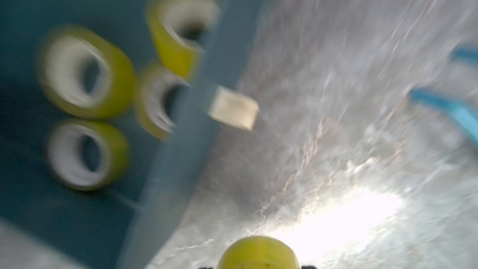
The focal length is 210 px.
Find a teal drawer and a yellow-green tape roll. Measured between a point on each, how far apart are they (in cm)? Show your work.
Teal drawer: pixel (112, 226), depth ~ 12.6 cm
Yellow-green tape roll: pixel (75, 47), depth ~ 13.0 cm
Gap across the image ~ 10.7 cm
Depth gap = 13.0 - 12.6 = 0.4 cm
Total distance = sqrt(gap across the image**2 + depth gap**2) = sqrt(10.7**2 + 0.4**2) = 10.7 cm
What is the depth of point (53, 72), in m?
0.129
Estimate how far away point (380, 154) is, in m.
0.137
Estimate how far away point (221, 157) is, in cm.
14.6
